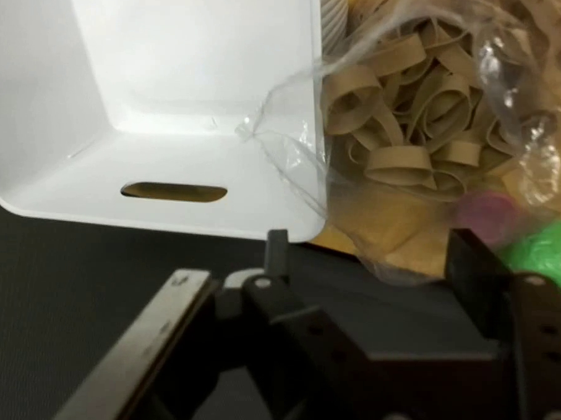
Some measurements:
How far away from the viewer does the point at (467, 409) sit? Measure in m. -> 0.081 m
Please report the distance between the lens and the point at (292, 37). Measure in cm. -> 40.3 cm
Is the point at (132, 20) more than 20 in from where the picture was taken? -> Nope
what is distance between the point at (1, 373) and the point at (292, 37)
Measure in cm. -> 41.3 cm
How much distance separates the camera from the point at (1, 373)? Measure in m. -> 0.436 m
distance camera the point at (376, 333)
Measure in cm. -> 50.9 cm
